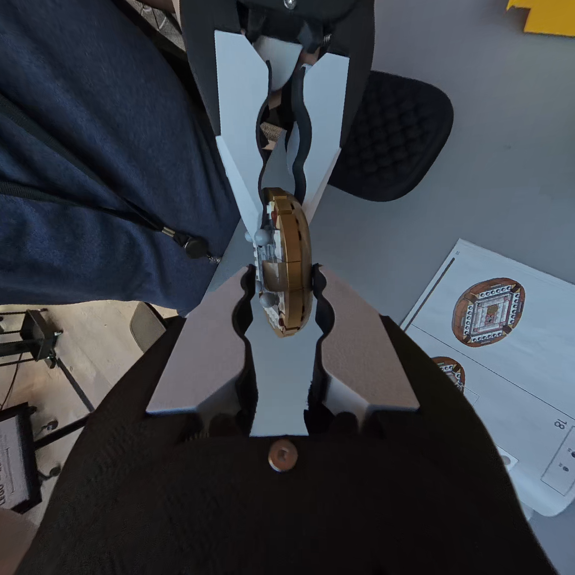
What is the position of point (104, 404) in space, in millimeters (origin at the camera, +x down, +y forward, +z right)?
(31, 64, -49)

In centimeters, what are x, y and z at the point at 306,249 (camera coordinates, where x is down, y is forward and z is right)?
(-2.0, 12.7, 1.0)

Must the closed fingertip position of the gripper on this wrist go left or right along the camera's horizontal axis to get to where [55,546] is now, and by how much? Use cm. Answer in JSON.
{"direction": "left", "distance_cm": 3.9}

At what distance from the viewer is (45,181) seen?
0.231 metres

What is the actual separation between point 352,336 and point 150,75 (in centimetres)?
34.1

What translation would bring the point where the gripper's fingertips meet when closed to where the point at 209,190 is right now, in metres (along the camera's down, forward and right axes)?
(-0.121, 0.182, -0.107)

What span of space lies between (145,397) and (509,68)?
39.0cm

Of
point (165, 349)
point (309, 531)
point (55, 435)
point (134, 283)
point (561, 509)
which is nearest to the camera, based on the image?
point (309, 531)

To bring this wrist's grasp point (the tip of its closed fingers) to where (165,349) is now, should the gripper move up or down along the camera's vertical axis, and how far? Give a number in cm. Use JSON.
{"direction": "down", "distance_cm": 3.4}

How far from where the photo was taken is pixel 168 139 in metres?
0.281

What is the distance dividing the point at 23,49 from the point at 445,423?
13.97 inches

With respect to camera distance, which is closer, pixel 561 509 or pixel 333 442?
pixel 333 442

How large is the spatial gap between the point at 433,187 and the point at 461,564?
29.9cm

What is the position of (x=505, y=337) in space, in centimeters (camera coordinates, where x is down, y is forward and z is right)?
(4.8, 23.1, 20.9)

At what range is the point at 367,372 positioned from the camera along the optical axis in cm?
7.2

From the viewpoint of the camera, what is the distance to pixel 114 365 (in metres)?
1.684

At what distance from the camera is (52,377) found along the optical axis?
80.50 inches

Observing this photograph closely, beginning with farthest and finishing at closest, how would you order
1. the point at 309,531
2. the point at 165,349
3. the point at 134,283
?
the point at 134,283 → the point at 165,349 → the point at 309,531

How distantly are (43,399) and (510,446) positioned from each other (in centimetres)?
310.3

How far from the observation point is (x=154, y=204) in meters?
0.292

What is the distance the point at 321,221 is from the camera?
1.034 ft

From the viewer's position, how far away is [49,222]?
9.55 inches

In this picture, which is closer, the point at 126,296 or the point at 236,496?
the point at 236,496

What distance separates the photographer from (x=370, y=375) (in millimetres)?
71

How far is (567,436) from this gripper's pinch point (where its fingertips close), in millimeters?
285

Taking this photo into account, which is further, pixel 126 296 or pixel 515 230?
pixel 126 296

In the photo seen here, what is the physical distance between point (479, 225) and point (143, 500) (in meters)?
0.312
